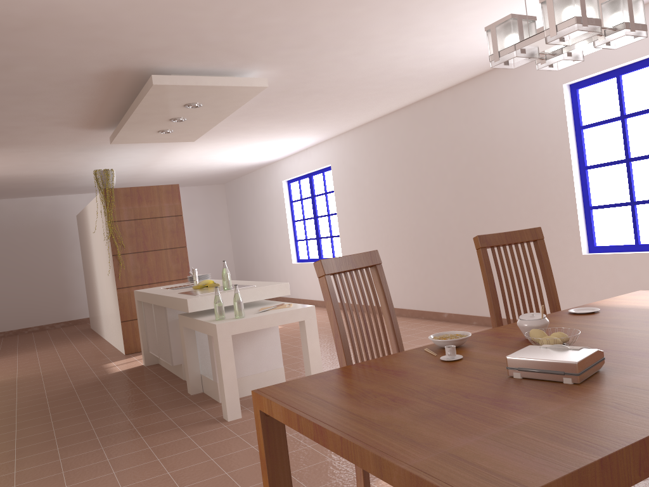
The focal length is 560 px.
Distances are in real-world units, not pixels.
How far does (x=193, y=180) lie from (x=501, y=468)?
10587mm

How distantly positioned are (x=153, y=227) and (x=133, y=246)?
33cm

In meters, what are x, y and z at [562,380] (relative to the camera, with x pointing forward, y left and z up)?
(1.29, -0.55, -0.31)

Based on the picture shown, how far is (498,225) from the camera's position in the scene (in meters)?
5.50

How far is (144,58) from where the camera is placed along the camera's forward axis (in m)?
3.87

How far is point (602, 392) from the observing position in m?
1.19

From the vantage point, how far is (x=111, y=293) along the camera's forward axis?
7.17m

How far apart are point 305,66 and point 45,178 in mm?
5721

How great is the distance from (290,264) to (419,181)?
12.7ft

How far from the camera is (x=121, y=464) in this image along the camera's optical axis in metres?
3.16

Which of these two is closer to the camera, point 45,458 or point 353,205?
point 45,458

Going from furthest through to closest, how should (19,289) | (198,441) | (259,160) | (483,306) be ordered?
(19,289) > (259,160) > (483,306) > (198,441)

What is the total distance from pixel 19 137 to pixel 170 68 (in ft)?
8.20

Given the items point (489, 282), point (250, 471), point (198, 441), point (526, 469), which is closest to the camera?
point (526, 469)

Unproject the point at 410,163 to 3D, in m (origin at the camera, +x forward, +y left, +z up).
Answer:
(6.58, -1.01, 0.94)

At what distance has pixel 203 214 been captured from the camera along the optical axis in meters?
12.1

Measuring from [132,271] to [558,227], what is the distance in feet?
15.7

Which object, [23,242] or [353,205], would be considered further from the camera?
[23,242]

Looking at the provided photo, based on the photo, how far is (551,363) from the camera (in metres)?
1.31

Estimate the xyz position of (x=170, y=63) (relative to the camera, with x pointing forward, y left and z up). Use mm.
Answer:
(4035, 1103, 1295)

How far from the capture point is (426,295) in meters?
6.59

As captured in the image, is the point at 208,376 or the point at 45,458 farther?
the point at 208,376

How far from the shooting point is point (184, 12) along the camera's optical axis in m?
3.21
